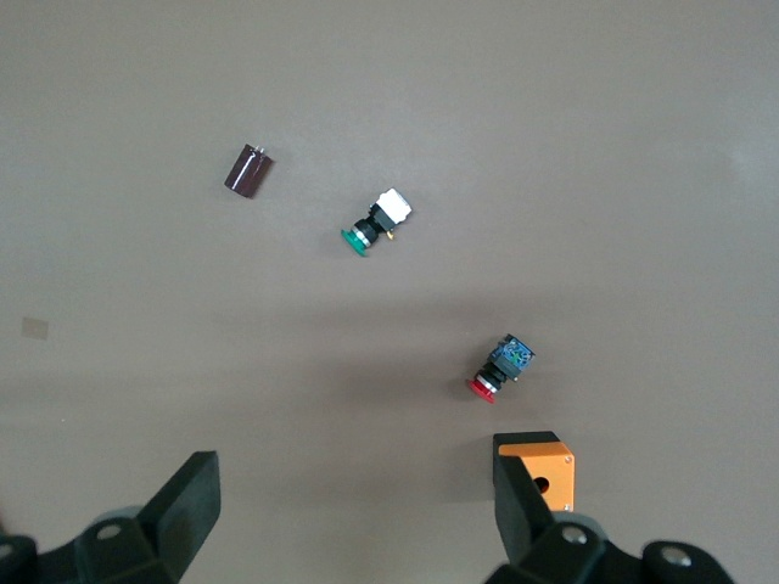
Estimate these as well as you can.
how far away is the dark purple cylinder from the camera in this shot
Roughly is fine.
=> 20 inches
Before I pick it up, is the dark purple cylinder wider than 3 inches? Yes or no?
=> No
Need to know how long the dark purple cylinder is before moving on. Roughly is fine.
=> 2 inches
